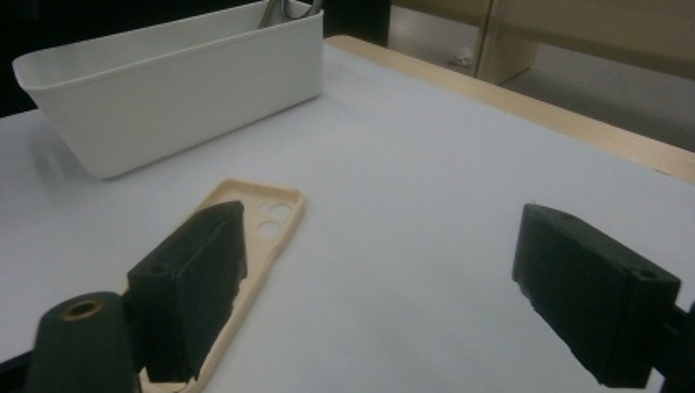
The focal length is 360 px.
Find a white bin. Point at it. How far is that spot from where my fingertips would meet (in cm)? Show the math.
Where the fingertips would meet: at (375, 217), depth ≈ 11.2 cm
White bin: at (138, 92), depth ≈ 29.7 cm
Ahead = object depth − fingertip depth = 29.7 − 11.2 = 18.5 cm
Right of the fingertips ≈ -18.4 cm
Down from the fingertips ≈ -9.4 cm
Total distance = √(ahead² + right² + down²) = √(18.5² + (-18.4)² + (-9.4)²) = 27.7 cm
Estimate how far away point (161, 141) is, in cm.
33.0
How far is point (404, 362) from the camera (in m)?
0.197
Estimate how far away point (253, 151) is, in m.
0.353
